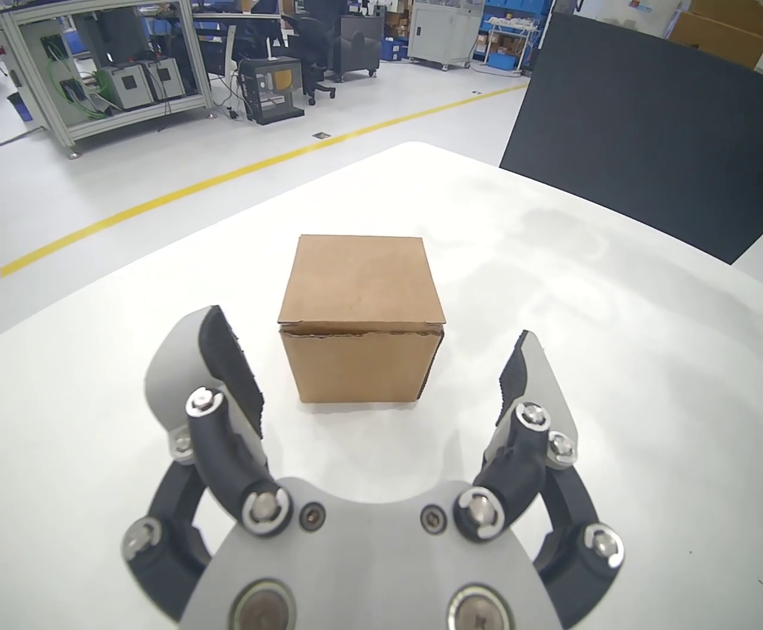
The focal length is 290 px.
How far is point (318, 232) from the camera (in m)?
0.329
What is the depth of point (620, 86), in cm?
65.7
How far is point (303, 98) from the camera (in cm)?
298.5
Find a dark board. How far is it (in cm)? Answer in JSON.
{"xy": [647, 127], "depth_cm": 66.4}
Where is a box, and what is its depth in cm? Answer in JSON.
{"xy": [361, 320], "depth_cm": 13.8}
